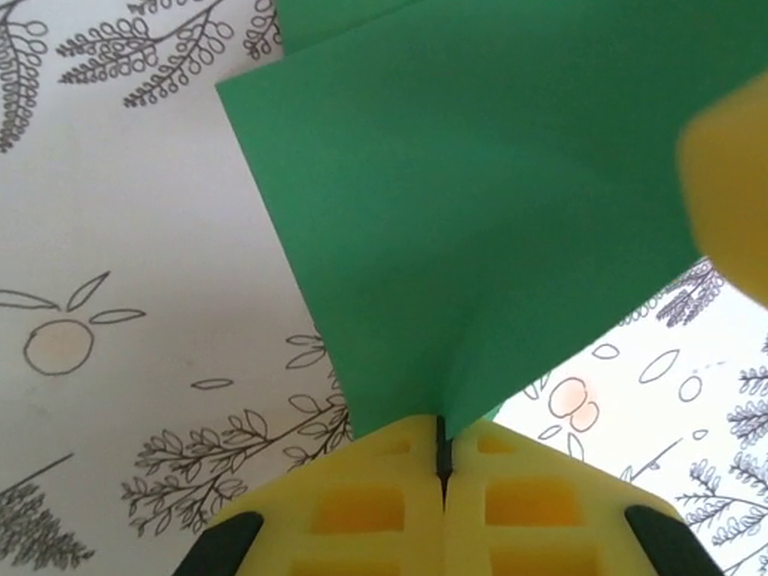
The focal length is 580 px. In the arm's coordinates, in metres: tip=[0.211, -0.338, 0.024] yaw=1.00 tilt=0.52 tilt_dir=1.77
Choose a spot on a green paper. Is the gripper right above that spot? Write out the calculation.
Green paper: pixel (462, 164)
Where the gripper would land: (426, 425)
Offset right in the image: about 0.006 m
Offset up in the image: about 0.046 m
Image right, in the arm's axes = (cos(yaw), sin(yaw)) = (cos(1.00), sin(1.00)) = (0.540, 0.841)
Image up, in the arm's axes = (-sin(yaw), cos(yaw)) = (-0.841, 0.540)
Move = offset right * image right + offset up * image up = 0.006 * (0.540, 0.841) + 0.046 * (-0.841, 0.540) = (-0.035, 0.030) m
New position = tip + move = (0.211, -0.338) + (-0.035, 0.030) = (0.176, -0.308) m
Distance to move = sqrt((-0.035)^2 + 0.030^2) = 0.046 m
Lined up (within 0.02 m)? 0.046 >= 0.02, so no
